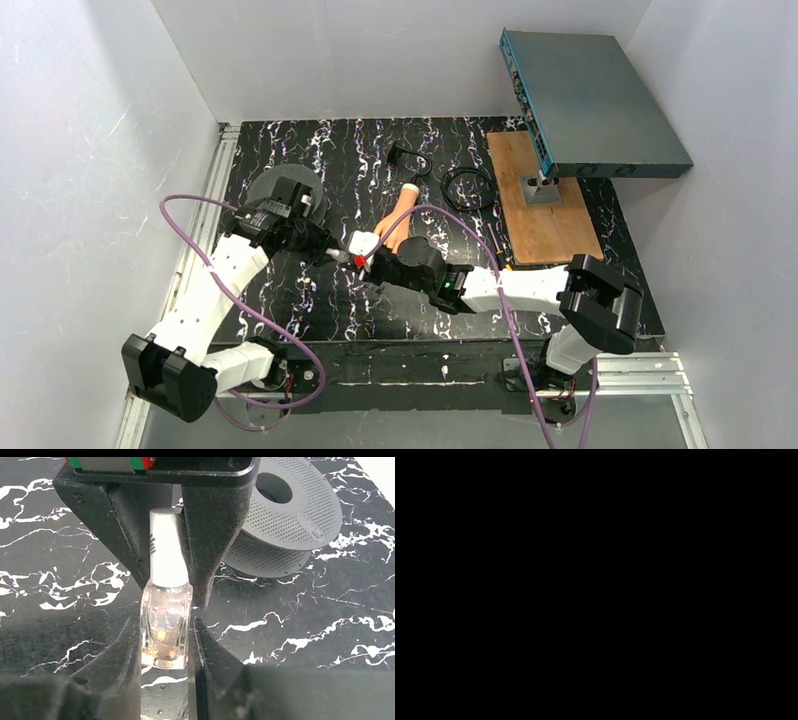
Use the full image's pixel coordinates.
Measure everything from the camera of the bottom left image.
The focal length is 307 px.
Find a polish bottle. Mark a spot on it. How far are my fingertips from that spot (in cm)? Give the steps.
Where the fingertips would meet: at (155, 620), depth ≈ 14.9 cm
Polish bottle: at (165, 626), depth ≈ 12.6 cm
Forward = object depth - fingertip depth = 12.6 - 14.9 = -2.3 cm
Right of the fingertips ≈ 0.5 cm
Down from the fingertips ≈ 0.0 cm
Total distance = sqrt(forward^2 + right^2 + down^2) = sqrt((-2.3)^2 + 0.5^2 + 0.0^2) = 2.4 cm
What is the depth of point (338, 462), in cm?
60.0
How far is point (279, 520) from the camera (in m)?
0.364
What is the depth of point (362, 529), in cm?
51.3
